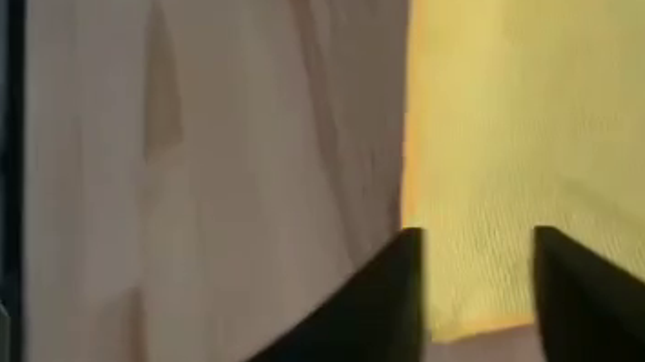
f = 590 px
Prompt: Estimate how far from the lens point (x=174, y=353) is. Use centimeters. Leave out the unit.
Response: 31.3

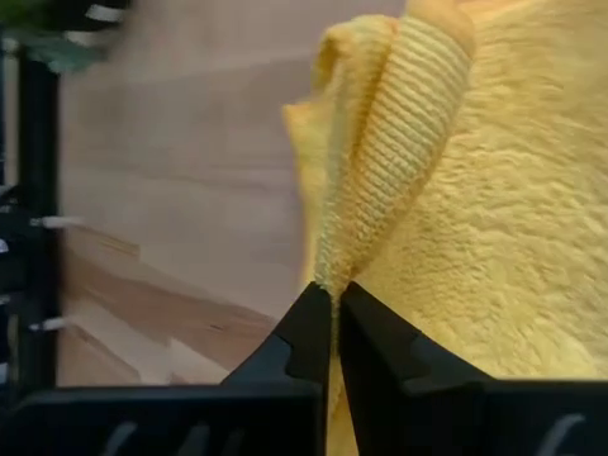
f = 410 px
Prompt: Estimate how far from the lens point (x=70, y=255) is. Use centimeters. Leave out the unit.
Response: 40.1

